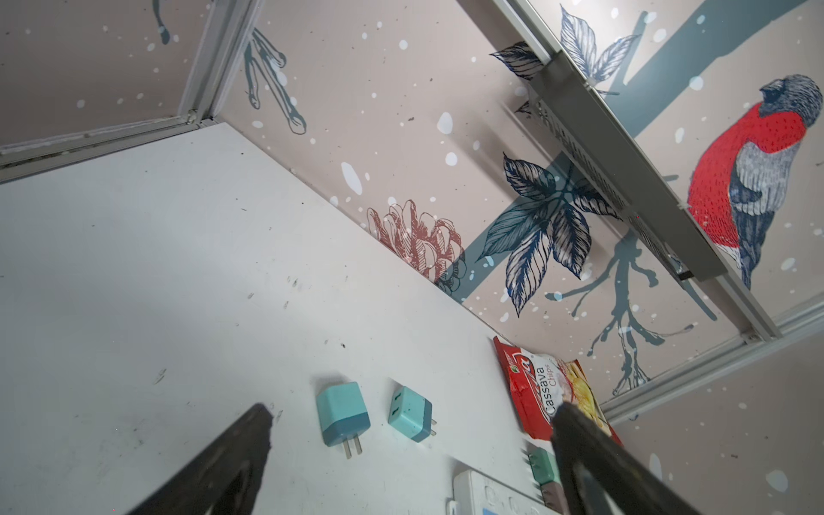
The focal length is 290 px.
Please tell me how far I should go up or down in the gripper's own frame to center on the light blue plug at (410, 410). down by 21.8 centimetres
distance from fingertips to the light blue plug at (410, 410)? 27.2 centimetres
